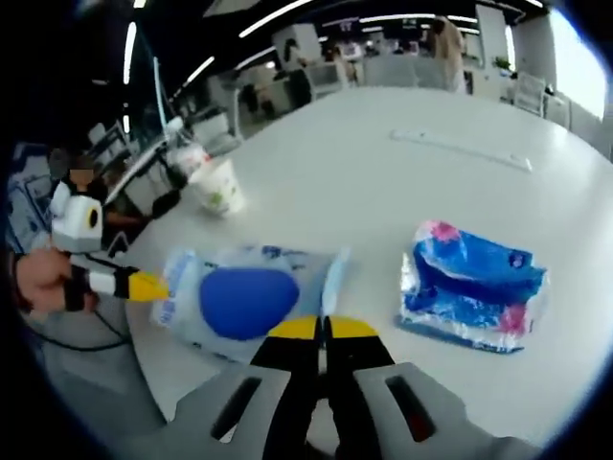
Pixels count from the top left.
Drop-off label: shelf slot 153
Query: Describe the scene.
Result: A gripper with yellow tips is over a pale table holding two soft plastic packs, a paper cup and a thin pale strip. Another gripper reaches in from the left. Behind the table is an office-like room with chairs and people.
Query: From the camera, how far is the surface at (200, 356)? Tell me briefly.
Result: Its depth is about 15.0 cm.
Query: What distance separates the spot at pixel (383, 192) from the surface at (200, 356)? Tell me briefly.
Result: It comes to 28.3 cm.
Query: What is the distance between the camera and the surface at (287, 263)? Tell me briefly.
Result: It's roughly 19.7 cm from the lens.
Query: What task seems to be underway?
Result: Handling soft packs on a table
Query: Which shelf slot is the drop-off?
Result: The drop-off is shelf slot 153.
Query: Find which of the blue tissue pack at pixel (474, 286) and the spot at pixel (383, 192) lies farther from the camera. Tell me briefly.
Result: Probably the spot at pixel (383, 192).
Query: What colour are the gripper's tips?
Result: The gripper's tips are yellow.
